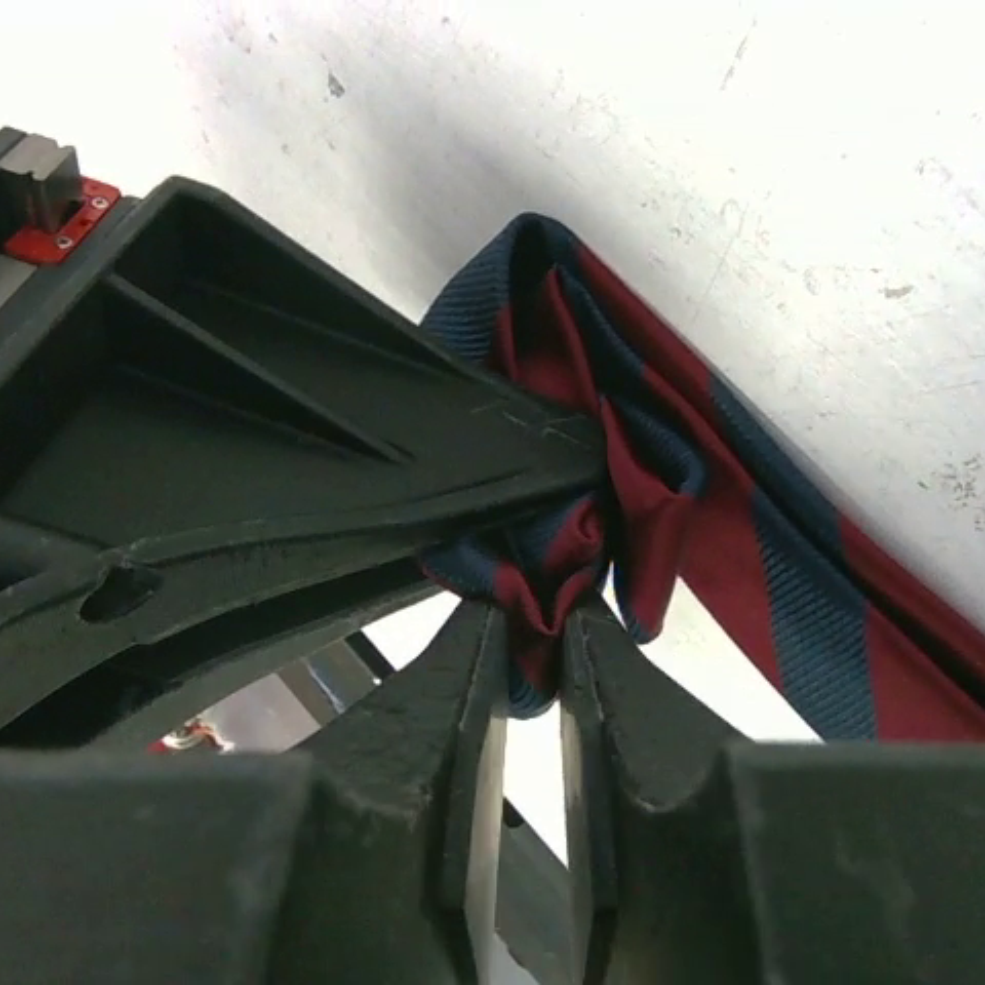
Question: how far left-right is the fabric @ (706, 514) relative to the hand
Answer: 1.2in to the right

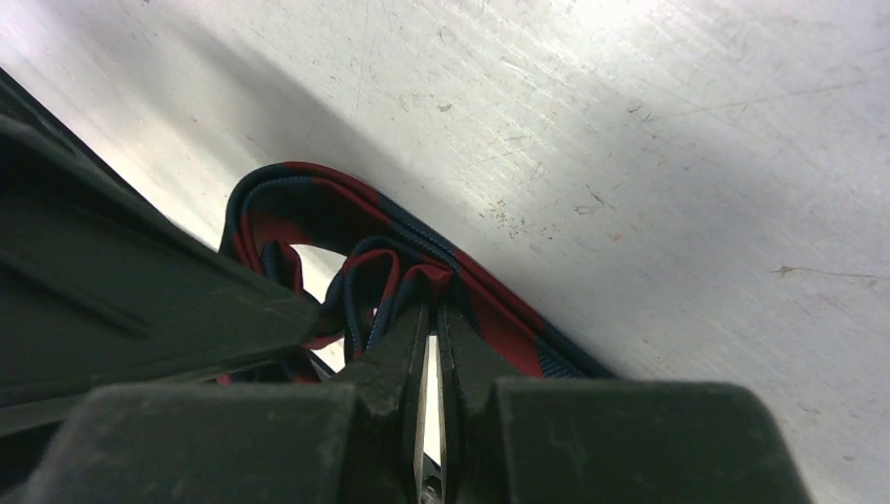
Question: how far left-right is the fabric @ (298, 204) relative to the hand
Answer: 1.7in to the left

